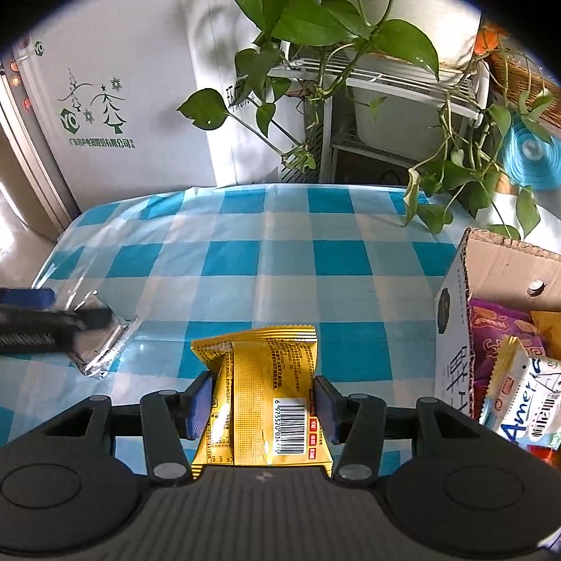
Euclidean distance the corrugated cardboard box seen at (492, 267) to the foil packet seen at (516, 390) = 0.118 meters
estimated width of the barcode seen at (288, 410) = 0.012 meters
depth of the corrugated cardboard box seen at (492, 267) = 0.215 meters
